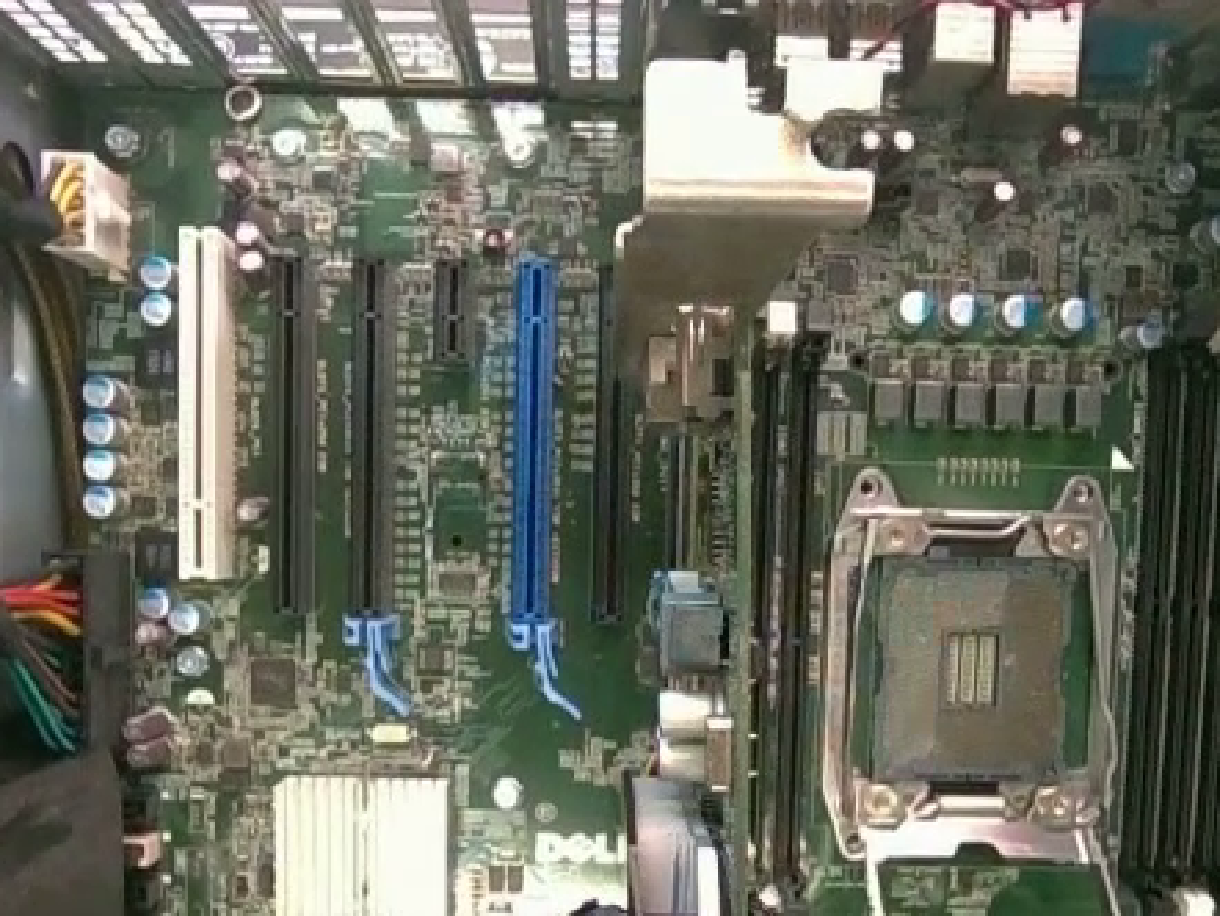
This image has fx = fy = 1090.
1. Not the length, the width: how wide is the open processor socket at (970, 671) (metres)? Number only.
0.077
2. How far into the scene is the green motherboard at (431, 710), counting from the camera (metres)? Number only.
0.283
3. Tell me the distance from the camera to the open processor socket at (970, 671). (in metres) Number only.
0.285
